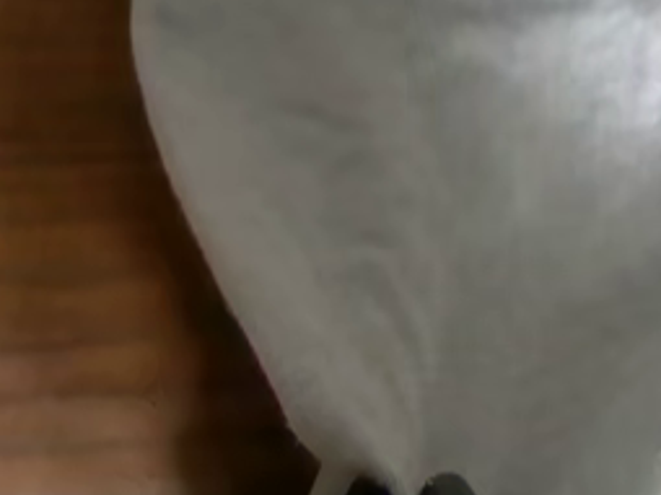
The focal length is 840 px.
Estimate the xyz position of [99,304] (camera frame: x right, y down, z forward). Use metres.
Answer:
(-0.042, 0.010, 0.160)

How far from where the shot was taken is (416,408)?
0.576 ft

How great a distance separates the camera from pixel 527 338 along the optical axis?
18.0 cm

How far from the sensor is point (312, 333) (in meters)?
0.167

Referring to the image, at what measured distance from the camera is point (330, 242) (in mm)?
171

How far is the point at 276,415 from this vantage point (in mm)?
166

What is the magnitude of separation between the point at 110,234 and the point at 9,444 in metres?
0.042

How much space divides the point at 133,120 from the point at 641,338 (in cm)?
11.6

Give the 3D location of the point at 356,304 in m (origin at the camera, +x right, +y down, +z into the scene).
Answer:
(0.006, 0.011, 0.173)

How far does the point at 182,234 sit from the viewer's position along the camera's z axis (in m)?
0.162

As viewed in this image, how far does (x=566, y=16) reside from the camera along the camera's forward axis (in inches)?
6.93

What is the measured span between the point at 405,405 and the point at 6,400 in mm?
76

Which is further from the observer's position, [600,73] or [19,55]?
[600,73]

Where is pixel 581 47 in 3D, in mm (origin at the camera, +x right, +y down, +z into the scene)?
(55, -43, 178)

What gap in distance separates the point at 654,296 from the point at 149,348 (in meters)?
0.108

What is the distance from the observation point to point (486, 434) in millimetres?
177

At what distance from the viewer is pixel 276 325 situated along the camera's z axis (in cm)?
16.5

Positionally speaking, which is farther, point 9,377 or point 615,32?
point 615,32

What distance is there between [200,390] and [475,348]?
57 mm
